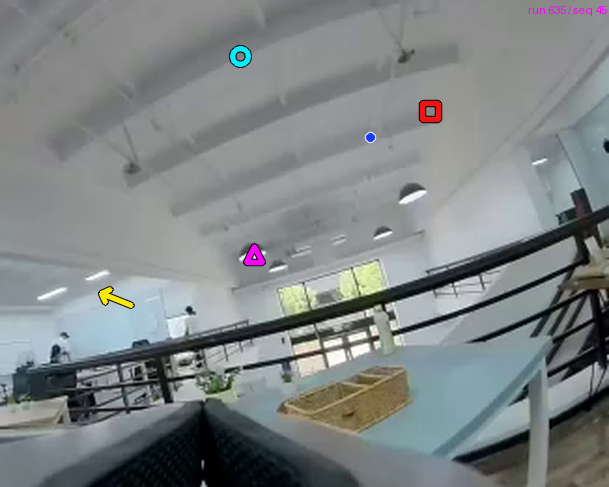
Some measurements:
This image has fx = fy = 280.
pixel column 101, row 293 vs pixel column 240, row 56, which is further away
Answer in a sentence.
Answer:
Looking at pixel column 101, row 293 and pixel column 240, row 56, the one further back is pixel column 101, row 293.
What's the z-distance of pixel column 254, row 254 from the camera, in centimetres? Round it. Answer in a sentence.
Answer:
Relative to the camera, pixel column 254, row 254 sits at a depth of 533 centimeters.
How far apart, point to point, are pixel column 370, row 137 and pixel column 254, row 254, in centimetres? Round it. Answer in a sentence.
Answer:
Going straight from pixel column 370, row 137 to pixel column 254, row 254 covers 304 centimeters.
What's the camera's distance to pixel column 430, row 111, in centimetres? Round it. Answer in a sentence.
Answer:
Pixel column 430, row 111 appears at a camera distance of 513 centimeters.
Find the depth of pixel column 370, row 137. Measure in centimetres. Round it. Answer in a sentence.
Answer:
The photo places pixel column 370, row 137 at a depth of 523 centimeters.
